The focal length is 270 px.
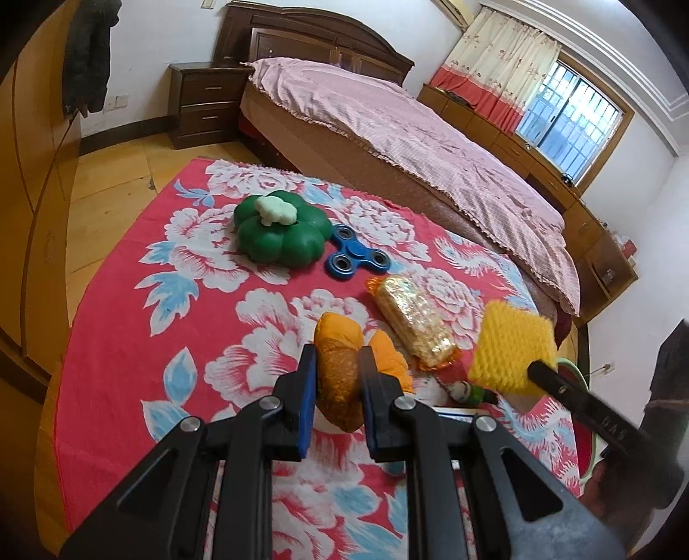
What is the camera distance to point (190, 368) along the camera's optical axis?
14.8 centimetres

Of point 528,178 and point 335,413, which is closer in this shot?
point 335,413

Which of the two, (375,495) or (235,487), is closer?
(235,487)

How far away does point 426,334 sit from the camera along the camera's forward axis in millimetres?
213

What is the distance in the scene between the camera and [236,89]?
3.713ft

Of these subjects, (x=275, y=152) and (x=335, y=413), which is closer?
(x=335, y=413)

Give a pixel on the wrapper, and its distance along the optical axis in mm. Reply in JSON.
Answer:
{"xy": [415, 321], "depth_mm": 216}

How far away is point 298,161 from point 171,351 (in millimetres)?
1140

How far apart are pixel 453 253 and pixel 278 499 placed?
35.3 centimetres

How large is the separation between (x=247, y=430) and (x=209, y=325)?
0.432 feet

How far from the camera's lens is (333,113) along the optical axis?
926 mm

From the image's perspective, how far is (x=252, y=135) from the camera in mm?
1285

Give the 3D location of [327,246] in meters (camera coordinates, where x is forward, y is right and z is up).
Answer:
(0.266, -0.015, 0.039)

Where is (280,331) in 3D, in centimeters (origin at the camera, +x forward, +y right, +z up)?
(19.1, -4.5, -3.4)

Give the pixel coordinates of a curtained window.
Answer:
(564, 120)

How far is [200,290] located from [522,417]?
0.34 metres

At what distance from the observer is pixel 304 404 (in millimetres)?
74

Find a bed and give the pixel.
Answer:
(430, 142)

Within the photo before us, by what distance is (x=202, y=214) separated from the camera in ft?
0.77

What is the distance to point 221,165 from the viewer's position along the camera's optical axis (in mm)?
296

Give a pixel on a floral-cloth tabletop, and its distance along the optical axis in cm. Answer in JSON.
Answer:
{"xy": [150, 310], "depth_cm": 15.8}

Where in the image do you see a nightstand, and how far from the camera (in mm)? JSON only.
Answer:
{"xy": [202, 103], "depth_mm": 1068}
